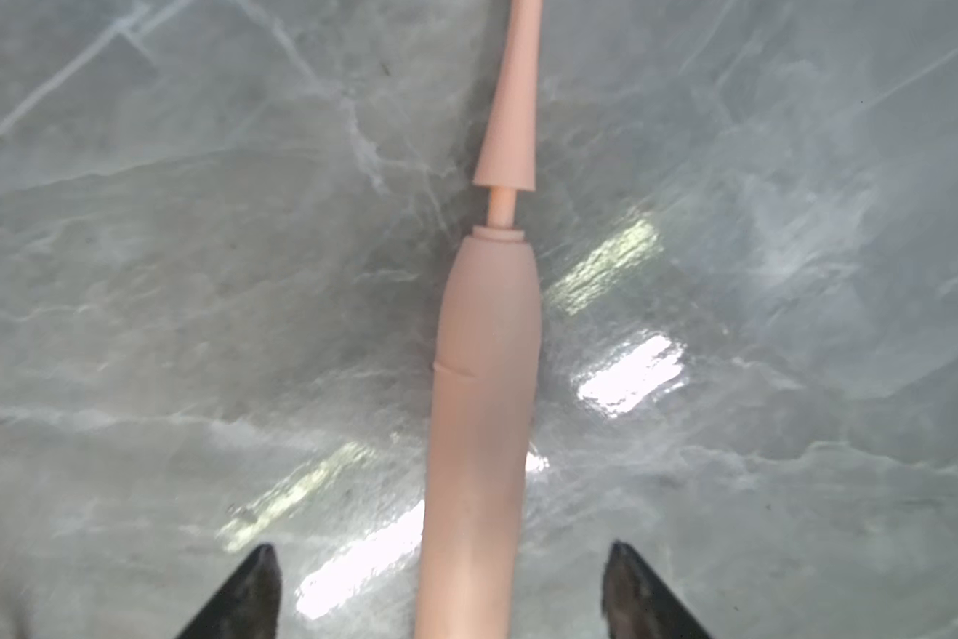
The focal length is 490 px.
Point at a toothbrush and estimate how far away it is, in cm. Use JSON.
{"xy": [488, 322], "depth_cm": 10.4}
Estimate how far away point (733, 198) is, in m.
0.118
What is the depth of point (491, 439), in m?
0.109
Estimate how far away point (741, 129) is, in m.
0.115
